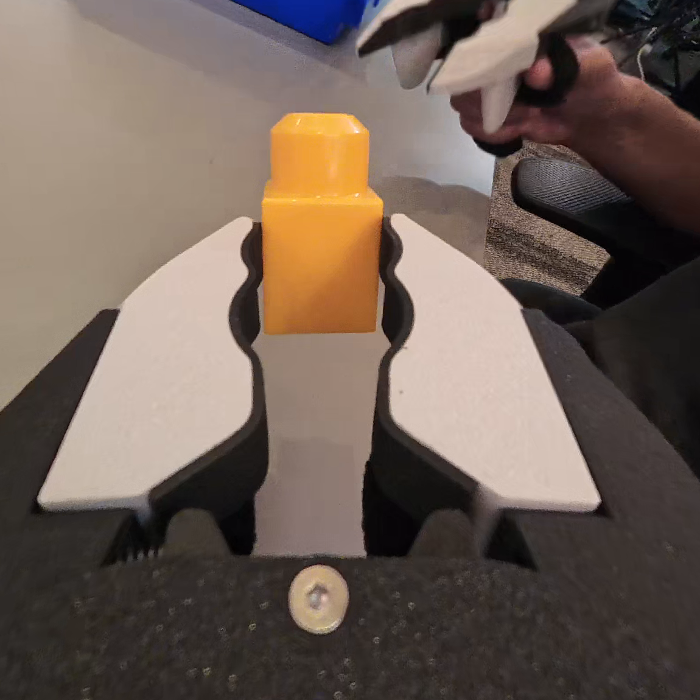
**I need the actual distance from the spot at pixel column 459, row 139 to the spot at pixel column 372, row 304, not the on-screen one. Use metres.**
Best guess: 0.309 m.

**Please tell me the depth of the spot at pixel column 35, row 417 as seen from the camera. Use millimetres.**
The camera is 73 mm from the spot at pixel column 35, row 417.

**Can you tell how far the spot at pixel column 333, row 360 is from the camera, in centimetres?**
Estimated at 24.8 cm.

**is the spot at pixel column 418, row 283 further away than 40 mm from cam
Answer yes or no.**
yes

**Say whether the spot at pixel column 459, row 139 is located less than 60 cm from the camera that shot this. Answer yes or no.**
yes

